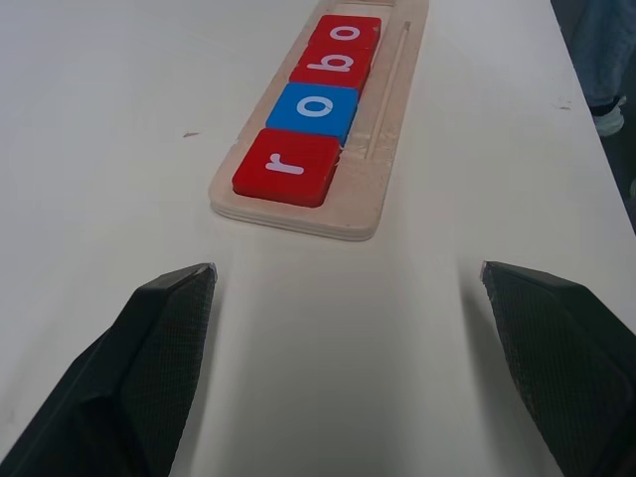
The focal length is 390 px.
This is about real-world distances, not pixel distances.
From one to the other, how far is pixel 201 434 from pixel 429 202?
0.103 metres

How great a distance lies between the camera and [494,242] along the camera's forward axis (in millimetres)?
129

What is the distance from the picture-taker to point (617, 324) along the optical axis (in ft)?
0.212

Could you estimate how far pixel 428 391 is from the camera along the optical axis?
10.2 cm

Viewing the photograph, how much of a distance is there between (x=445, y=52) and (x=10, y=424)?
0.232 metres

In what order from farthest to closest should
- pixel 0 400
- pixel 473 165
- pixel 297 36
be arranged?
pixel 297 36, pixel 473 165, pixel 0 400

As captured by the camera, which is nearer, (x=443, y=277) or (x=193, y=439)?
(x=193, y=439)

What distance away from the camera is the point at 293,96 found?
0.158 m

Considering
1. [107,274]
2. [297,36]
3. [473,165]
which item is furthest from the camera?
[297,36]

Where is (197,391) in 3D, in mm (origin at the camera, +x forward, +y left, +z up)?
(104, 32, -40)

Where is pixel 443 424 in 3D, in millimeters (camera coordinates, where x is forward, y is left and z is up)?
(97, -31, -46)

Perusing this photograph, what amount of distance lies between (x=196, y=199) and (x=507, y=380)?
11.7cm

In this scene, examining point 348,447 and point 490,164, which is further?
point 490,164

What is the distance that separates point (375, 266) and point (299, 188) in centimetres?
3.5

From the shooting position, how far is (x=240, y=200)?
136 millimetres

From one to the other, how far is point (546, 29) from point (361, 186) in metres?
0.166

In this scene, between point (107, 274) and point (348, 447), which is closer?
point (348, 447)

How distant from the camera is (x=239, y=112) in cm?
17.9

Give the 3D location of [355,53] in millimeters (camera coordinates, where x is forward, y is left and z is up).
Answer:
(177, -17, 85)

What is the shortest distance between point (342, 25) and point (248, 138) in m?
0.087

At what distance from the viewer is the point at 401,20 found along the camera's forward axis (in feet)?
0.692

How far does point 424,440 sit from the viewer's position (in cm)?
9.5

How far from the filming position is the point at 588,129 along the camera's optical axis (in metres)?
0.164
